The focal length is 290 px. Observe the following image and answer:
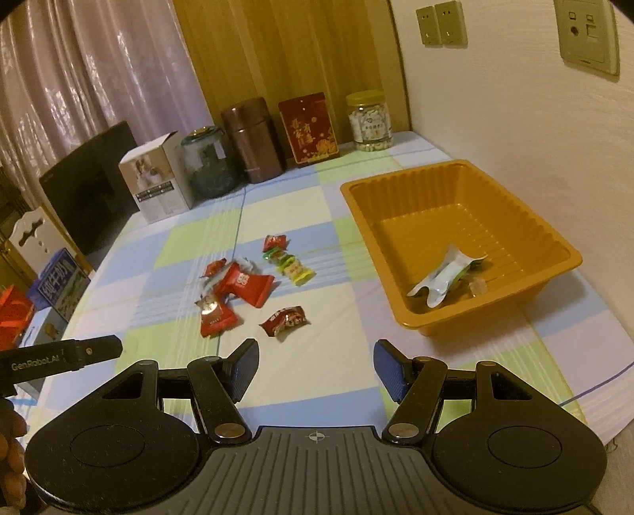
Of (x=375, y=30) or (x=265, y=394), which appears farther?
(x=375, y=30)

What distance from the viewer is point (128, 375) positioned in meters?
0.07

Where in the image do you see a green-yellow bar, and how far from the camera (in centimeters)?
[289, 264], 40.6 centimeters

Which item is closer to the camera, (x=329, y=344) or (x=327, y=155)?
(x=329, y=344)

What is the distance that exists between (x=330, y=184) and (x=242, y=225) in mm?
190

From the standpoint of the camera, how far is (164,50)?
1.05m

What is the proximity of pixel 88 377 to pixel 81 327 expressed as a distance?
150mm

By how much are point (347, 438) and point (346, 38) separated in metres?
0.78

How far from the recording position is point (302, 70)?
59.3 centimetres

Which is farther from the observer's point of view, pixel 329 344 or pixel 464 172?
pixel 464 172

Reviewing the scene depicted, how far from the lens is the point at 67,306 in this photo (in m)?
0.75

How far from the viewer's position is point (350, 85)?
2.061 feet

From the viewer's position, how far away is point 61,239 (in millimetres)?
1171

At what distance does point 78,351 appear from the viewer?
0.472ft

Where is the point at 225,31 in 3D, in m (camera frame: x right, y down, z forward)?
(-0.211, -0.572, 0.498)

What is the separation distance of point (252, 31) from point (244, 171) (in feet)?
1.18

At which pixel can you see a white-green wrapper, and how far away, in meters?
(447, 275), 0.295 meters

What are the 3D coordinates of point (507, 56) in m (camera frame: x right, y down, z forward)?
(0.266, -0.302, 0.258)

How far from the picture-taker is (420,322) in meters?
0.22
